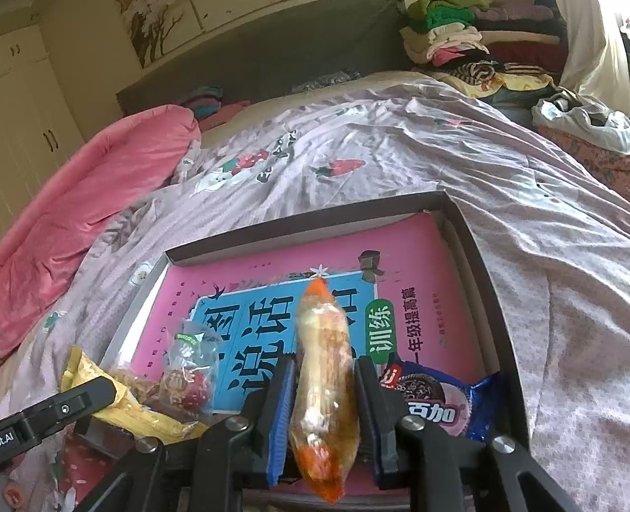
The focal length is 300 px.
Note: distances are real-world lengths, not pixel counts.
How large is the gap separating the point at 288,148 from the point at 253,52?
1.643 meters

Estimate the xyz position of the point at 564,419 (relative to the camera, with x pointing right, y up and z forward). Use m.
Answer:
(0.138, -0.086, 0.104)

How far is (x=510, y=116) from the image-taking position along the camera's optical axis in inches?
43.04

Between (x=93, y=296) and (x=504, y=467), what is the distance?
449 mm

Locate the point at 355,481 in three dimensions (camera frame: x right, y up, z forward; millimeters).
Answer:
(19, -107, 114)

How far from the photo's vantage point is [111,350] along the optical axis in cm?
22.0

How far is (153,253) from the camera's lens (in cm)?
34.9

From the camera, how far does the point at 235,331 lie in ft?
0.747

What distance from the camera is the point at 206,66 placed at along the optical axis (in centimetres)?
171.5

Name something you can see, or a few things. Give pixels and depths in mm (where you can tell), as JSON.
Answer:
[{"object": "clear candy bag", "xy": [188, 366]}, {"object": "blue cookie pack", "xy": [433, 404], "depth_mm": 116}, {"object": "orange snack bag", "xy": [323, 376], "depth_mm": 101}, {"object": "dark shallow box", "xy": [478, 259], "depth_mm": 172}, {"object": "pink duvet", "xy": [85, 218], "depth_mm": 566}]

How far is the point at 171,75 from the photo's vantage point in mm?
1749

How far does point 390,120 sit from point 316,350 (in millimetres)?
589

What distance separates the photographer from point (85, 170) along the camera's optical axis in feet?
2.176

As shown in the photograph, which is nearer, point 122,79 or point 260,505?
point 260,505

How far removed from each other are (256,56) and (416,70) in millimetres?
1020

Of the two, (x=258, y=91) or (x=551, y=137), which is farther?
(x=258, y=91)

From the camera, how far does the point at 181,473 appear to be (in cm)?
5.8
